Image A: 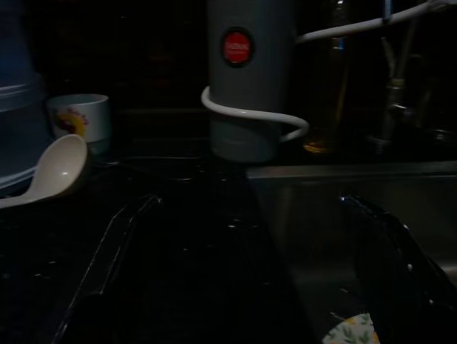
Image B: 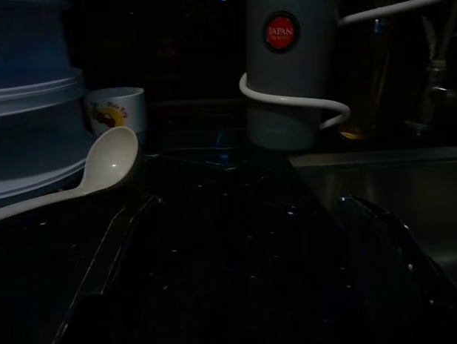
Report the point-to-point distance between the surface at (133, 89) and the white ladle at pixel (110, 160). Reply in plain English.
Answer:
183 mm
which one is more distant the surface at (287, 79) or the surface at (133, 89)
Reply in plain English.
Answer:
The surface at (133, 89), by depth.
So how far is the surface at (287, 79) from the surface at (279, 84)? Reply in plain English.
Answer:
roughly 12 mm
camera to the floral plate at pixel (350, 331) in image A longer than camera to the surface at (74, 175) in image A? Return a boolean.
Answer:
true
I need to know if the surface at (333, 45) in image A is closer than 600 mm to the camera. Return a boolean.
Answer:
true
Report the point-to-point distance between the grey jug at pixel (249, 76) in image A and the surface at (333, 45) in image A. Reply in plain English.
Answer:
I get 135 mm.
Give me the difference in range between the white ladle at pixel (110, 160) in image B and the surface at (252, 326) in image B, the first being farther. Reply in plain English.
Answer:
By about 146 mm.
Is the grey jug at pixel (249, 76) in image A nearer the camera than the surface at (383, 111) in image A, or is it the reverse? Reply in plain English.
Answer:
The grey jug at pixel (249, 76) in image A, it seems.
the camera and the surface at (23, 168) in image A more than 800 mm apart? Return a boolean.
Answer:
false
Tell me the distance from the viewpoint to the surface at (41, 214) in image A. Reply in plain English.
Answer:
Roughly 315 mm.
